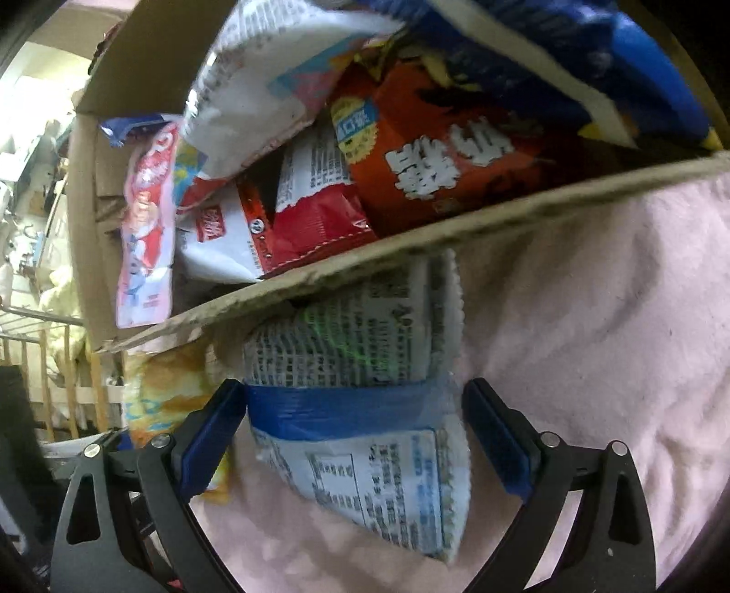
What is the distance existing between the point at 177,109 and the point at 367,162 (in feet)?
0.671

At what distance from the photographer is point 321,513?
4.50 inches

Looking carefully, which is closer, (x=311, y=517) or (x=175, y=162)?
(x=175, y=162)

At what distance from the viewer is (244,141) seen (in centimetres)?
8.7

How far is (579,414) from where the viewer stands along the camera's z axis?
72mm

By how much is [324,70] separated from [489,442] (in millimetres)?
133

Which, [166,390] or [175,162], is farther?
[166,390]

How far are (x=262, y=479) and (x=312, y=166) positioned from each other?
0.531 ft

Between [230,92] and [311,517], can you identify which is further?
[311,517]

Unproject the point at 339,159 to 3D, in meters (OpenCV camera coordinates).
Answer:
(-0.005, -0.052, 0.092)

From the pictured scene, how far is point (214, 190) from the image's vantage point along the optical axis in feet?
0.347

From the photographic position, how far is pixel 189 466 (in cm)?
6.1

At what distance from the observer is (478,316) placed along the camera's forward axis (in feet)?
0.322

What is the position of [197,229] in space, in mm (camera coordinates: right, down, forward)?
(-71, -34, 110)

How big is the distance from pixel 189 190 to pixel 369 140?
0.076 metres

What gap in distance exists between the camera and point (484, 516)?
0.269 feet

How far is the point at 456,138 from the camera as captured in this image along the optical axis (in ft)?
0.246
